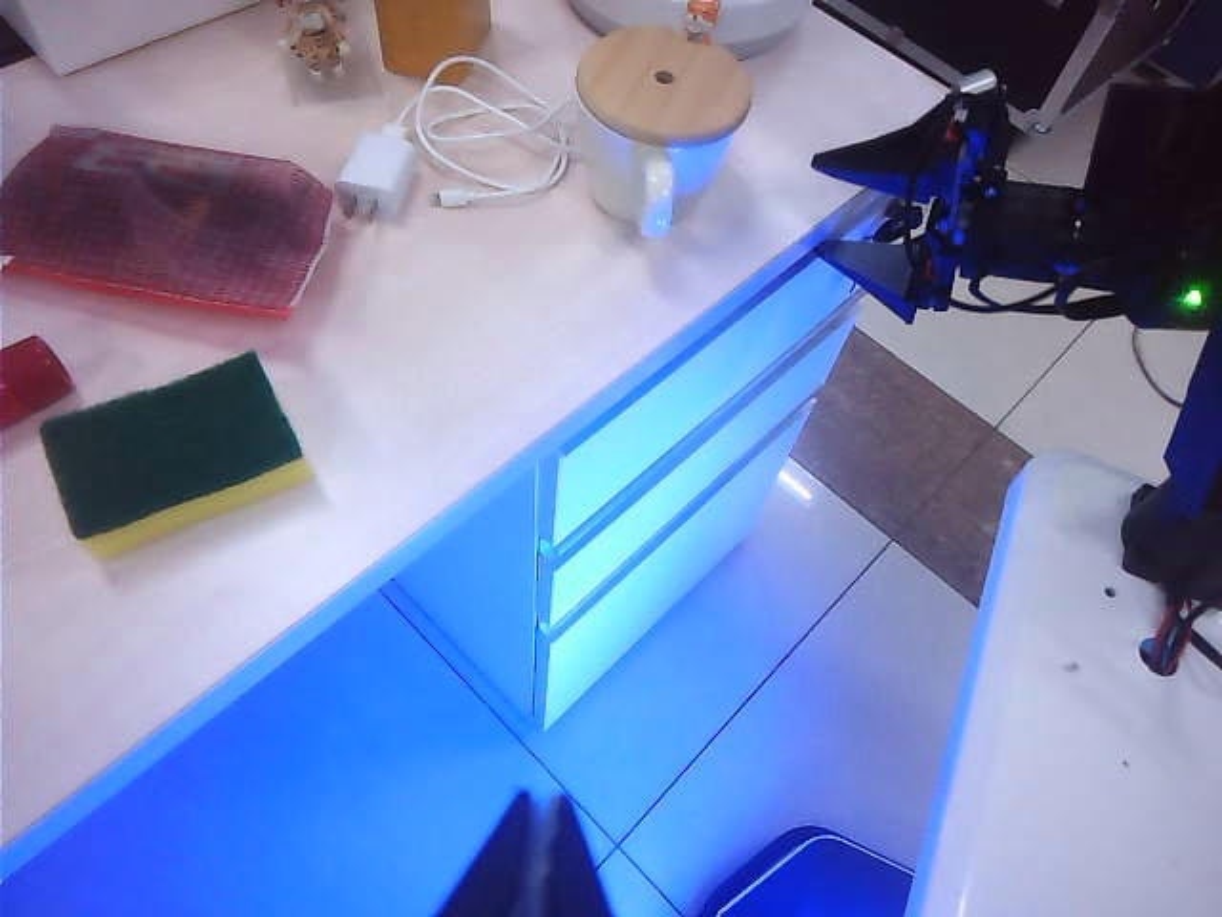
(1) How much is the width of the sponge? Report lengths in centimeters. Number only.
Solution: 6.9
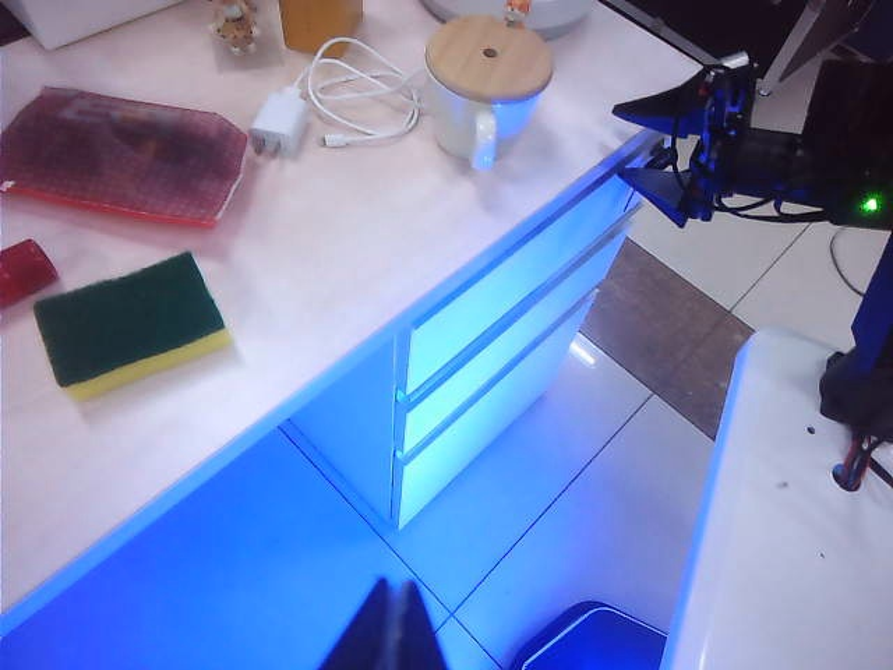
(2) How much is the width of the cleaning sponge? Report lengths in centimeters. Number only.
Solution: 7.0
